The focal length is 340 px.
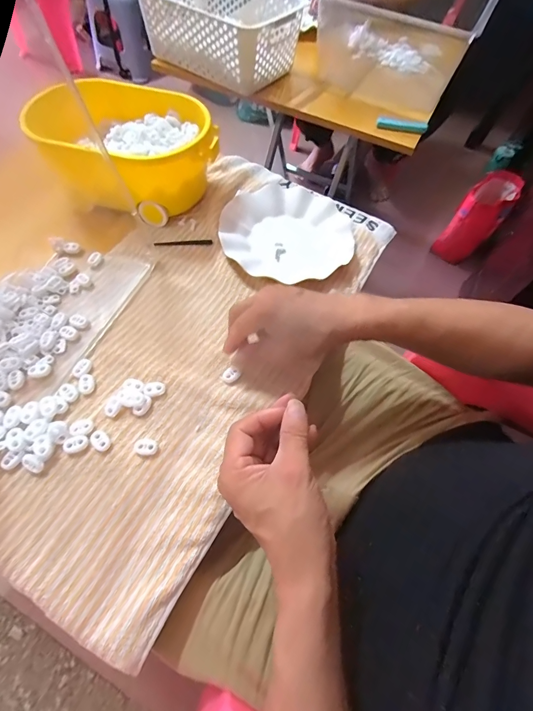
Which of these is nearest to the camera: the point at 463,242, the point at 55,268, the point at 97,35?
the point at 55,268

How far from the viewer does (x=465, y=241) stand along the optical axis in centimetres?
116.2

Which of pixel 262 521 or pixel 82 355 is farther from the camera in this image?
pixel 82 355

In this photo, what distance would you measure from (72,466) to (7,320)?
0.638 ft

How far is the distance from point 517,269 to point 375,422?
3.402 ft

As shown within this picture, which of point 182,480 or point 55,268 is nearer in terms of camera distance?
point 182,480

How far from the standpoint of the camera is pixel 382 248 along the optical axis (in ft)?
1.71

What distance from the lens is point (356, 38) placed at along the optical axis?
82.0cm

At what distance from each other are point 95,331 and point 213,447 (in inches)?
7.77

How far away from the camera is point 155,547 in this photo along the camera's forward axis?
0.30m

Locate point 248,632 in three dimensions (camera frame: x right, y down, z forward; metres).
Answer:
(-0.016, 0.248, 0.304)

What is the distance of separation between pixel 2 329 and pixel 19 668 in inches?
26.22

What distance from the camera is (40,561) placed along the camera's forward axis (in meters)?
0.29

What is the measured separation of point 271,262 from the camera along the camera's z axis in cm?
46.7

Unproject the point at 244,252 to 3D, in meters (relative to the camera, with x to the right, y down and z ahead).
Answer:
(-0.030, -0.142, 0.466)

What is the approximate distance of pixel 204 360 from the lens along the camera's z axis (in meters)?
0.39

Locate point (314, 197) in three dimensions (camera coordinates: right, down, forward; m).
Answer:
(0.075, -0.244, 0.526)

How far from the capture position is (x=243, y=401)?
365 mm

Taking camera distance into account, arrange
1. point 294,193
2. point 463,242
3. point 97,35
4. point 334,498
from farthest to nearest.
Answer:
point 97,35 → point 463,242 → point 294,193 → point 334,498

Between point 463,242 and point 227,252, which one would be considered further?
point 463,242

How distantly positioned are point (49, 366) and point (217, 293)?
208mm

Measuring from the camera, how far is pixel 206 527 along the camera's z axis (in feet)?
1.02

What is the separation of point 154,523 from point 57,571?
83mm
